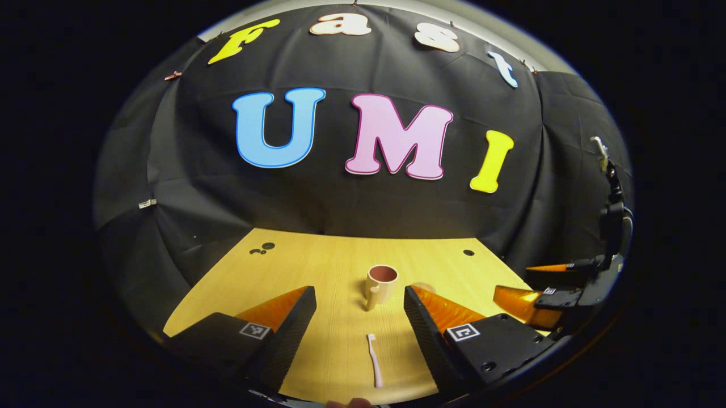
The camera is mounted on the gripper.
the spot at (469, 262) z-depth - 607 mm
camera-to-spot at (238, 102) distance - 424 mm
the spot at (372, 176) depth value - 607 mm
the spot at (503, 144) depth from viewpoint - 552 mm
